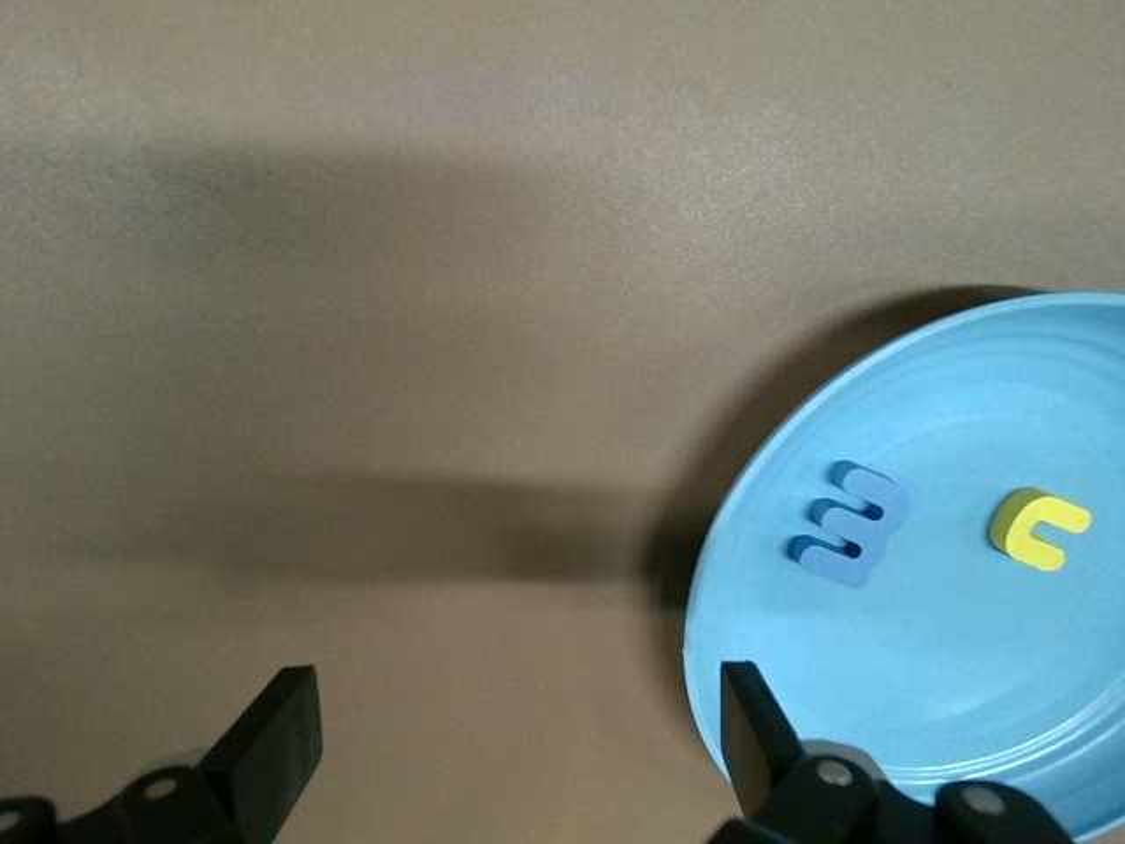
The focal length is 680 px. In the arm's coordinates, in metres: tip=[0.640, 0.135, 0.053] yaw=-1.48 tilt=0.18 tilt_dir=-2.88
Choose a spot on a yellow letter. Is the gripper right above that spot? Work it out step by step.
Yellow letter: at (1015, 524)
Going straight down, the gripper lands at: (525, 562)
Offset right in the picture ≈ 0.154 m
Offset up in the picture ≈ 0.012 m
Picture right, in the arm's axes = (cos(yaw), sin(yaw)) = (cos(-1.48), sin(-1.48)) = (0.091, -0.996)
Picture up, in the arm's axes = (-sin(yaw), cos(yaw)) = (0.996, 0.091)
Move = offset right · picture right + offset up · picture up = 0.154 · (0.091, -0.996) + 0.012 · (0.996, 0.091) = (0.026, -0.152) m
Goal = tip + move = (0.640, 0.135) + (0.026, -0.152) = (0.666, -0.017) m
Distance to move = √(0.026² + (-0.152)²) = 0.154 m
Lined up (within 0.02 m)? 0.154 ≥ 0.02, so no
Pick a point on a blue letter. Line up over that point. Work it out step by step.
Blue letter: at (848, 523)
Going straight down, the gripper lands at: (525, 562)
Offset right in the picture ≈ 0.100 m
Offset up in the picture ≈ 0.015 m
Picture right, in the arm's axes = (cos(yaw), sin(yaw)) = (cos(-1.48), sin(-1.48)) = (0.091, -0.996)
Picture up, in the arm's axes = (-sin(yaw), cos(yaw)) = (0.996, 0.091)
Move = offset right · picture right + offset up · picture up = 0.100 · (0.091, -0.996) + 0.015 · (0.996, 0.091) = (0.024, -0.098) m
Goal = tip + move = (0.640, 0.135) + (0.024, -0.098) = (0.664, 0.037) m
Distance to move = √(0.024² + (-0.098)²) = 0.101 m
Lined up before the move (within 0.02 m)? 0.101 ≥ 0.02, so no
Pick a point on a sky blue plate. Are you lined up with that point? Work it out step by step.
Sky blue plate: at (948, 704)
Going straight down, the gripper lands at: (525, 562)
Offset right in the picture ≈ 0.147 m
Offset up in the picture ≈ -0.060 m
Picture right, in the arm's axes = (cos(yaw), sin(yaw)) = (cos(-1.48), sin(-1.48)) = (0.091, -0.996)
Picture up, in the arm's axes = (-sin(yaw), cos(yaw)) = (0.996, 0.091)
Move = offset right · picture right + offset up · picture up = 0.147 · (0.091, -0.996) + (-0.060) · (0.996, 0.091) = (-0.046, -0.152) m
Goal = tip + move = (0.640, 0.135) + (-0.046, -0.152) = (0.594, -0.017) m
Distance to move = √((-0.046)² + (-0.152)²) = 0.159 m
Lined up (within 0.02 m)? 0.159 ≥ 0.02, so no
